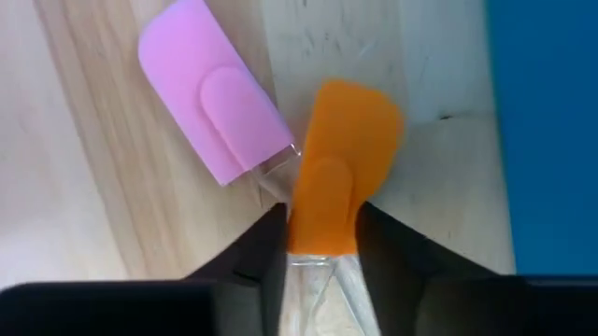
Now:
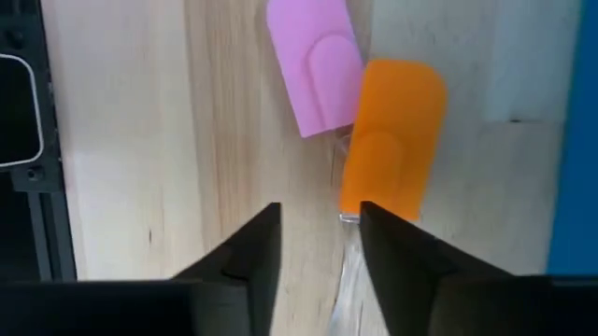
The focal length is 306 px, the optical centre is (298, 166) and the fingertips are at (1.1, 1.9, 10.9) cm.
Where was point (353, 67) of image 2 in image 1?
[253, 98]
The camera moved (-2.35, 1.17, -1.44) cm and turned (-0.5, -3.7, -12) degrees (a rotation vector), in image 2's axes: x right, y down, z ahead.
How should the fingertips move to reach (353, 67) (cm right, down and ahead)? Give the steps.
Match in image 1: (253, 98)
Lens distortion: small
Without the rotation = (253, 98) rotated by (0.5, 3.7, 12) degrees = (288, 90)
Shift in x = 288 − 353 = -65 px
Pixels from centre = 288 − 298 = -10 px
Depth = (focal length × move right − pixels from centre × move ahead) / shift = (306 × (-2.35) − (-10) × (-1.44)) / (-65) = (-719.1 − 14.4) / (-65) = -733.5 / (-65) = 11.3 cm
Right of the camera = (x − centre x) × depth / focal length = (353 − 298) × 11.3 / 306 = 2.0 cm
Down from the camera = (y − centre y) × depth / focal length = (67 − 166) × 11.3 / 306 = -3.7 cm
Offset = (right, down, depth) − fingertips = (2.0, -3.7, 11.3) − (1.1, 1.9, 10.9) = (0.9, -5.6, 0.4) cm
Between the fingers? no
